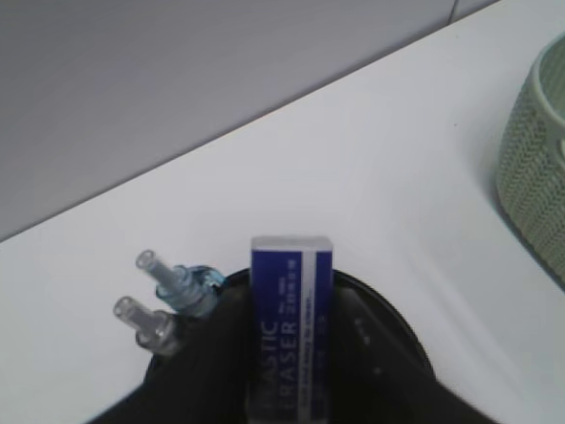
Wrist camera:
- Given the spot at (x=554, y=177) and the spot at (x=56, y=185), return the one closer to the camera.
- the spot at (x=554, y=177)
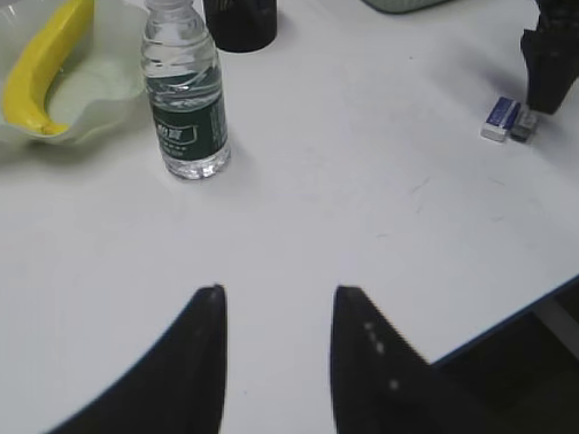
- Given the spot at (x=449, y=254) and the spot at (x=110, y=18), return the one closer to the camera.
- the spot at (x=449, y=254)
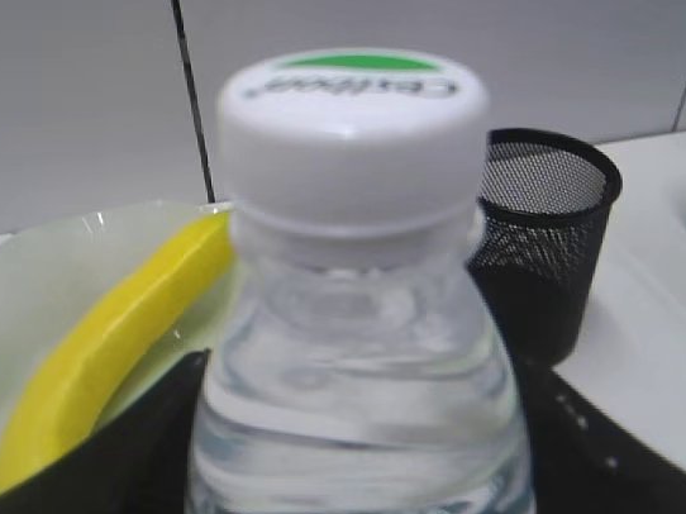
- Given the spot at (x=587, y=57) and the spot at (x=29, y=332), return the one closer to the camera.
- the spot at (x=29, y=332)
